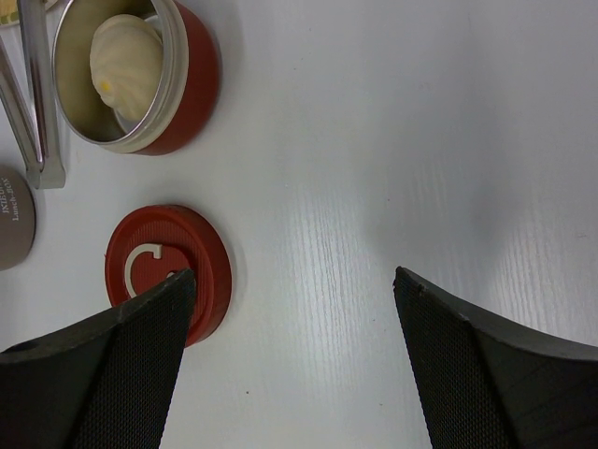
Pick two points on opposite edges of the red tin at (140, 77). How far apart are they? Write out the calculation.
Real span ≈ 12.2 cm
Opposite edges: (54, 77), (220, 77)
Apparent span = 220 − 54 = 166 px
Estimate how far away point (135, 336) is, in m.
0.095
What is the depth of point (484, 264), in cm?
20.3
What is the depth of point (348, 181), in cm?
23.3
